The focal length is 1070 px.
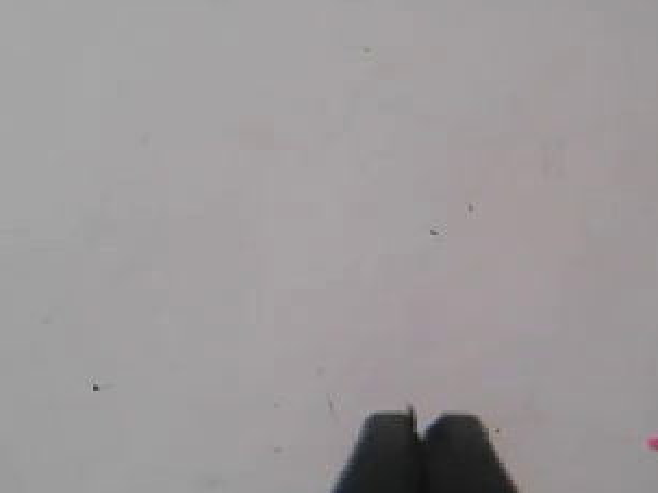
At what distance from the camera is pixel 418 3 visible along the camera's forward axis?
408 millimetres

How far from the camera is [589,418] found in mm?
266

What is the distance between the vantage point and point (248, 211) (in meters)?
0.33

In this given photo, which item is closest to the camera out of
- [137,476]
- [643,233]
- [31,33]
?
[137,476]

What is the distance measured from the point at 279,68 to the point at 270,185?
6.3 centimetres

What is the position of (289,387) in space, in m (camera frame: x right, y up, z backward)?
(-0.010, -0.037, -0.284)

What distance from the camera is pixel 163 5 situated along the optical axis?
42.5cm

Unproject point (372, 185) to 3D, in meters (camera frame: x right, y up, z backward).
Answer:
(0.014, 0.019, -0.336)

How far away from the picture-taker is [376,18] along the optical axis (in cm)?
40.4

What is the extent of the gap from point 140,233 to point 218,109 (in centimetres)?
6.2

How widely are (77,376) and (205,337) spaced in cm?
3.5

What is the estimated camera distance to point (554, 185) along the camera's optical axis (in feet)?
1.07

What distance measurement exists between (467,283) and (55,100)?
0.17 metres

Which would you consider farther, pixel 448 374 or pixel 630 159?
pixel 630 159

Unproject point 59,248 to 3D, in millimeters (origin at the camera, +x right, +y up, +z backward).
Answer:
(-81, 0, -332)

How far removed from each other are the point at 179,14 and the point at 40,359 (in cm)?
17.0

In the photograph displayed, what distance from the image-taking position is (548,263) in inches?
11.98

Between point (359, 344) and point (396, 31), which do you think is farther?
point (396, 31)

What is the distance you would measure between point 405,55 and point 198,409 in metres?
0.16

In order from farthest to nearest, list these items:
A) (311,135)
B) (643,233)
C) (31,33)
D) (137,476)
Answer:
1. (31,33)
2. (311,135)
3. (643,233)
4. (137,476)

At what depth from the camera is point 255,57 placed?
1.291ft

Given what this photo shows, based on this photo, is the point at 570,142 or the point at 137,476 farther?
the point at 570,142

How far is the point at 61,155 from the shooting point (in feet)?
1.19
